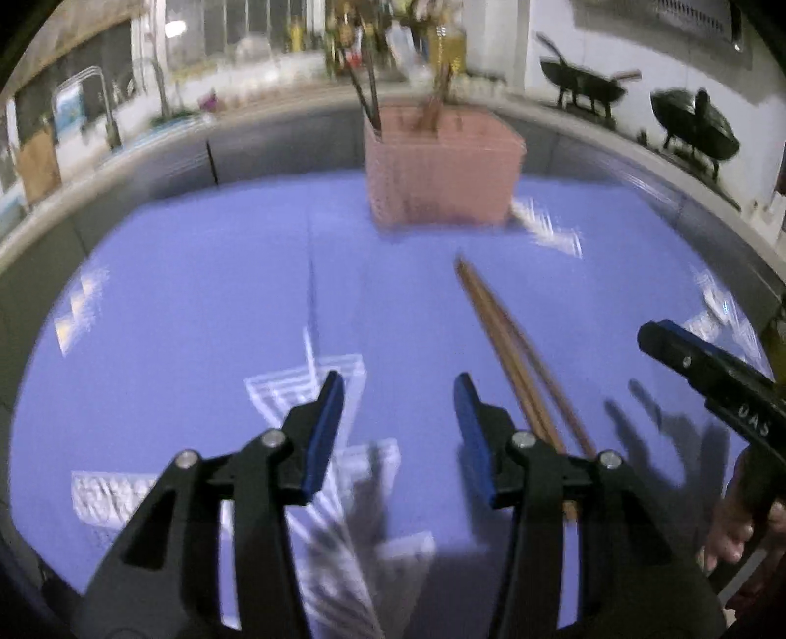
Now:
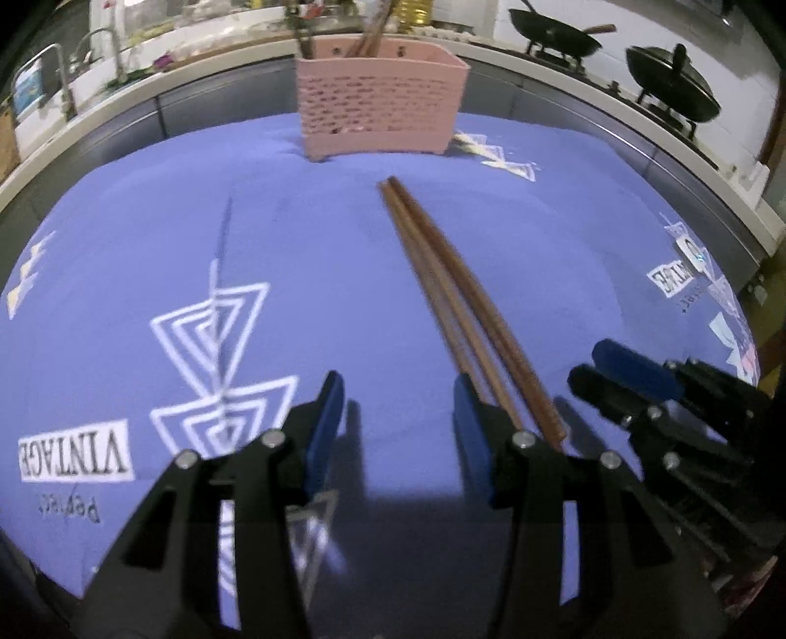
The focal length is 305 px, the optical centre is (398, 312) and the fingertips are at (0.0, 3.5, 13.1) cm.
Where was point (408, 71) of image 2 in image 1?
[473, 152]
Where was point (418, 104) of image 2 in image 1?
[480, 183]
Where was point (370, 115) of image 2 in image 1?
[437, 193]
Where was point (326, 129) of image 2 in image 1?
[397, 205]
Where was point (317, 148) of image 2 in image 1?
[387, 222]
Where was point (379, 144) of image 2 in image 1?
[444, 219]
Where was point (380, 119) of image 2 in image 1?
[445, 196]
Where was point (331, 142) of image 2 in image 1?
[401, 217]
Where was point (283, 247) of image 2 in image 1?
[372, 322]
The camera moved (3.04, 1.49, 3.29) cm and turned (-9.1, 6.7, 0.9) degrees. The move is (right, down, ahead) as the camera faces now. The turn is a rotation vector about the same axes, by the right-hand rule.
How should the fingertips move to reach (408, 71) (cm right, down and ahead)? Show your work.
Match in image 1: (473, 152)
Lens distortion: too large to triangulate
Depth ≈ 20.9 cm
Right of the camera ≈ 1.0 cm
Down from the camera ≈ -21.5 cm
From the fingertips = (right, down, depth) - fingertips = (1.0, -21.5, 20.9) - (0.0, 3.5, 13.1) = (1.0, -25.0, 7.8) cm
Is that point where the fingertips would close? no
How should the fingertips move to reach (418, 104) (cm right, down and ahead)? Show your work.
Match in image 1: (480, 183)
Lens distortion: too large to triangulate
Depth ≈ 24.3 cm
Right of the camera ≈ 2.0 cm
Down from the camera ≈ -20.0 cm
From the fingertips = (right, down, depth) - fingertips = (2.0, -20.0, 24.3) - (0.0, 3.5, 13.1) = (2.0, -23.5, 11.2) cm
Is that point where the fingertips would close? no
